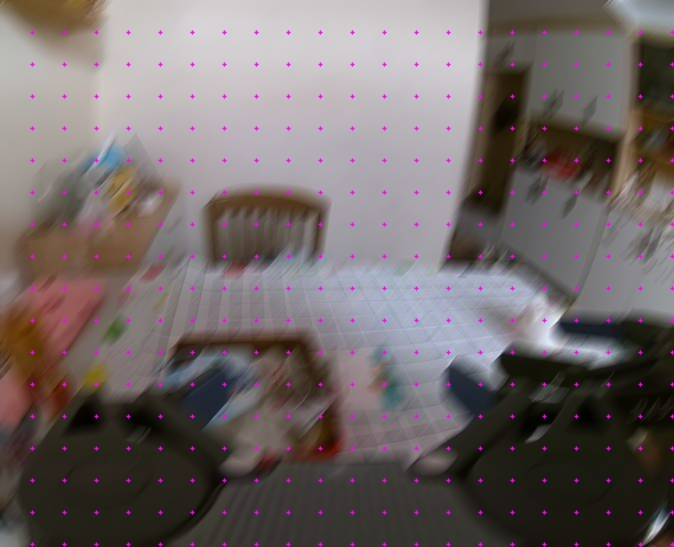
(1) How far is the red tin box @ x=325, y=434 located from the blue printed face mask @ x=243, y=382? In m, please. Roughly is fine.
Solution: About 0.1 metres.
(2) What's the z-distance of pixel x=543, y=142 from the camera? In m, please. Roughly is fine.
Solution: About 2.3 metres.
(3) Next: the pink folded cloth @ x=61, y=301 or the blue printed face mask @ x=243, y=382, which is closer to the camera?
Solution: The blue printed face mask.
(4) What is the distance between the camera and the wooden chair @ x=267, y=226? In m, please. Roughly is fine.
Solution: About 1.3 metres.
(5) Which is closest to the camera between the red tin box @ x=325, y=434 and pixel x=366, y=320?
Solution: The red tin box @ x=325, y=434.
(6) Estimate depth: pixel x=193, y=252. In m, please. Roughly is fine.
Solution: About 1.3 metres.
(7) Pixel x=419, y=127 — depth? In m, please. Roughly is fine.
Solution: About 1.3 metres.
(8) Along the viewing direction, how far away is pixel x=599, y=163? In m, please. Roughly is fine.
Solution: About 1.9 metres.
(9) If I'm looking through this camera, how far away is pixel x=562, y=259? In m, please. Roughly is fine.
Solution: About 2.0 metres.
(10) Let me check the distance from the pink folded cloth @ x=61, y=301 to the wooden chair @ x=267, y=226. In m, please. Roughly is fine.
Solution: About 0.9 metres.
